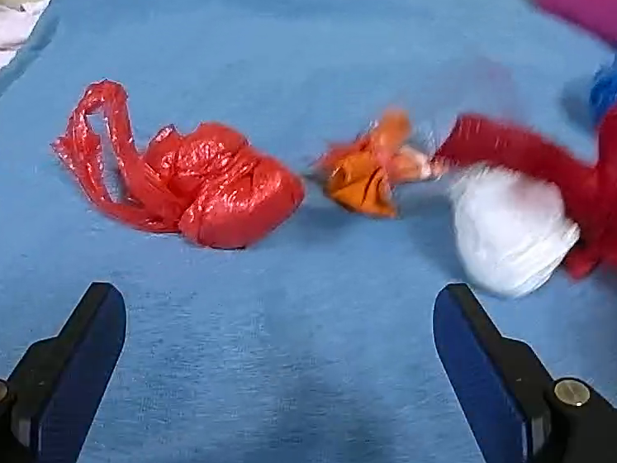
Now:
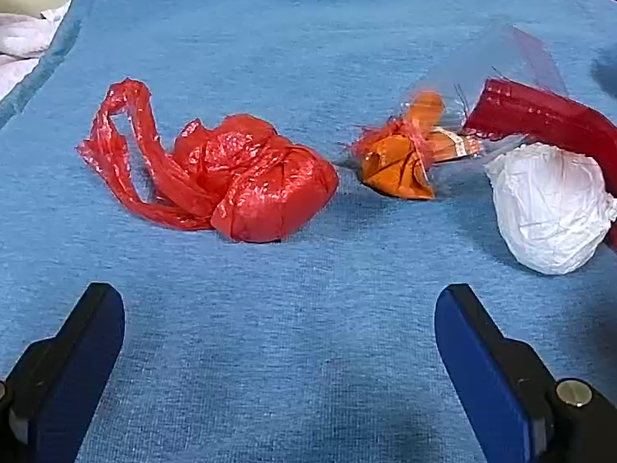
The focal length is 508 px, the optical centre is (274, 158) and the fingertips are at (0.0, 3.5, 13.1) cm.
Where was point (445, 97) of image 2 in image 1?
[413, 119]
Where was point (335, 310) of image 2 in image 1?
[295, 317]
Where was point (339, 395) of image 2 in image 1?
[296, 399]
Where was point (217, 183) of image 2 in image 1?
[187, 188]
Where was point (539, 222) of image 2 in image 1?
[496, 244]
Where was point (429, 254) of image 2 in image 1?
[388, 268]
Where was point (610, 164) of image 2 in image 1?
[570, 192]
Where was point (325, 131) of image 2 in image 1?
[293, 143]
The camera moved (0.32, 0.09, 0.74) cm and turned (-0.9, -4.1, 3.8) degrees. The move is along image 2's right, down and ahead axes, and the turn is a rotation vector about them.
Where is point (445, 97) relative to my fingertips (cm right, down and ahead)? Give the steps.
Same point in image 1: (413, 119)
Lens distortion: small
Without the rotation = (413, 119) rotated by (0.9, 4.1, -3.8) degrees = (450, 99)
Shift in x = 450 - 445 = 5 px, too small to triangulate
Depth ≈ 32.3 cm
Right of the camera ≈ 11.4 cm
Down from the camera ≈ -4.0 cm
From the fingertips = (right, down, depth) - fingertips = (11.4, -4.0, 32.3) - (0.0, 3.5, 13.1) = (11.4, -7.5, 19.2) cm
If I closed now, would that point be between the fingertips? no
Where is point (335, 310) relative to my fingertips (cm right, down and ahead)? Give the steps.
Same point in image 1: (295, 317)
Lens distortion: small
Without the rotation = (295, 317) rotated by (0.9, 4.1, -3.8) degrees = (342, 306)
Shift in x = 342 - 335 = 7 px, too small to triangulate
Depth ≈ 20.9 cm
Right of the camera ≈ 2.6 cm
Down from the camera ≈ 6.5 cm
From the fingertips = (right, down, depth) - fingertips = (2.6, 6.5, 20.9) - (0.0, 3.5, 13.1) = (2.6, 3.0, 7.8) cm
If I closed now, would that point be between the fingertips? no
